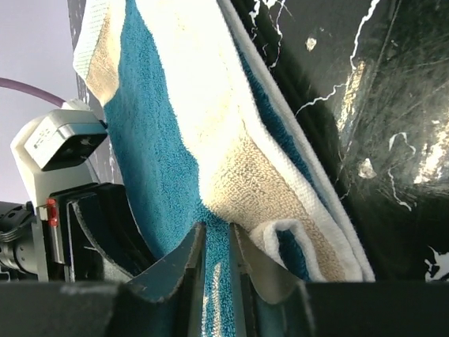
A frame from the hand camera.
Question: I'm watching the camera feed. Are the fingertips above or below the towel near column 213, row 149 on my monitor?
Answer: In the 2D image, the fingertips are below the towel near column 213, row 149.

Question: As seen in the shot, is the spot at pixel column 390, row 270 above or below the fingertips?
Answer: In the shot, the spot at pixel column 390, row 270 is below the fingertips.

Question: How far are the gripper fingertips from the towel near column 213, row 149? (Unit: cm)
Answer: I'd put it at 3.8 cm.

